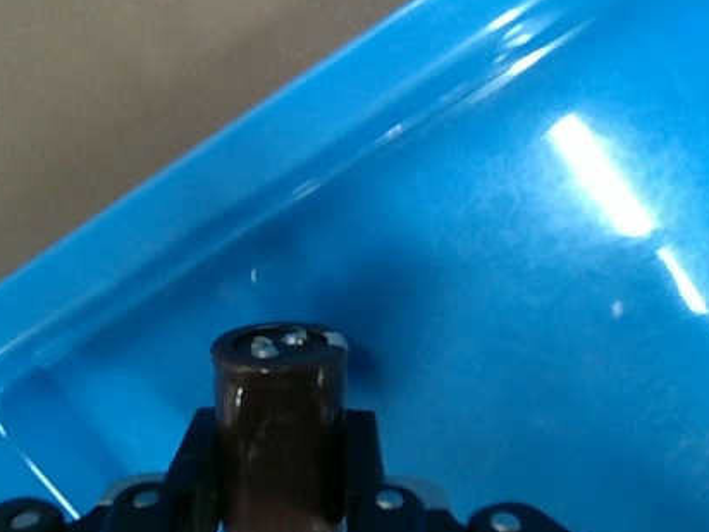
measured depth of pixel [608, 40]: 14.1 cm
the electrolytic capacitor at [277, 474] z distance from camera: 13.9 cm
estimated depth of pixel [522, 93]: 14.5 cm
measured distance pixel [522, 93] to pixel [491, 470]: 9.7 cm
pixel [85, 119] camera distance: 15.2 cm
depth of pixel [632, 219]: 15.4 cm
